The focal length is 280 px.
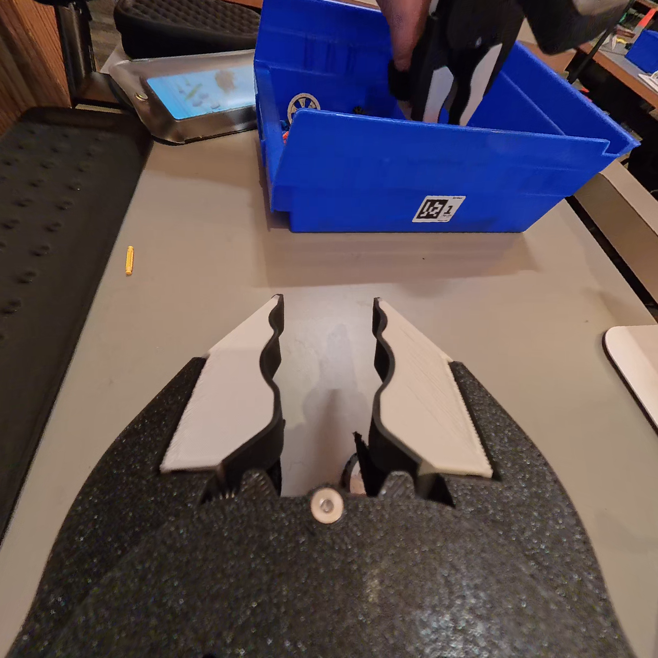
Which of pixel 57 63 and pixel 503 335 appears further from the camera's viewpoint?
pixel 57 63

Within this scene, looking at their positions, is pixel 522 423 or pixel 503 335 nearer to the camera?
pixel 522 423

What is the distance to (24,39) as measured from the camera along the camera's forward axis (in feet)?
1.226

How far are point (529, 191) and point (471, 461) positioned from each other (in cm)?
28.6

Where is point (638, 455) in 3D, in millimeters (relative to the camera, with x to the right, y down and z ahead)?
(227, 93, 203)

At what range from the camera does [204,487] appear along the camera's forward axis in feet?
0.189

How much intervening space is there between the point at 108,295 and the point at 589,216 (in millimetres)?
532

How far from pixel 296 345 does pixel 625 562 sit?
243 mm

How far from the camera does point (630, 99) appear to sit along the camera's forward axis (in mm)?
1438

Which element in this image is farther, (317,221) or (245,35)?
(245,35)

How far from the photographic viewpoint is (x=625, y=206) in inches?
15.15

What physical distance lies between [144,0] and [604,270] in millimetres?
634

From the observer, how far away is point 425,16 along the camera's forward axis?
20.8 centimetres

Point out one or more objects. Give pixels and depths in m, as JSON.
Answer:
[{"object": "grey table", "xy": [213, 249], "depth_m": 0.228}, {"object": "black mat", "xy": [53, 249], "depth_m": 0.179}]

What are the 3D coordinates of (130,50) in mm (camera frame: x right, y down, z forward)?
(-249, -348, 345)

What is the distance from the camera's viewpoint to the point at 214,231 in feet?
0.778

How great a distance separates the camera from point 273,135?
0.231 m

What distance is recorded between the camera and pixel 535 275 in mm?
282
